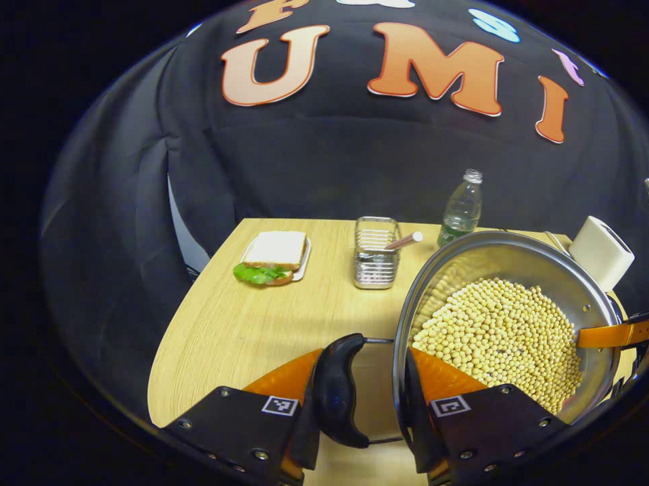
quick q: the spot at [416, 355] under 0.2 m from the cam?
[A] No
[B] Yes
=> B
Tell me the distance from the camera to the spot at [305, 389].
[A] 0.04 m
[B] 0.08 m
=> B
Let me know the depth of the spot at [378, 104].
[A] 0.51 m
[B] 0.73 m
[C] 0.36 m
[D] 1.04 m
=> C
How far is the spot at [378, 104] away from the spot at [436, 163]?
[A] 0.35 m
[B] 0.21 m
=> B
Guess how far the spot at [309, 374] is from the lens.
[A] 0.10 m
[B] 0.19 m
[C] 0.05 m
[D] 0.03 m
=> A
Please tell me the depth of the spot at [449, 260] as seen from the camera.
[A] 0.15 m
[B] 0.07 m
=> A
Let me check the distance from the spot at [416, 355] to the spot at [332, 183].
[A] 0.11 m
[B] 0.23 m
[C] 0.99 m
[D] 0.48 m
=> D
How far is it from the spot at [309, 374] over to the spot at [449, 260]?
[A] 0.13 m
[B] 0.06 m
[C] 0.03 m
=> A
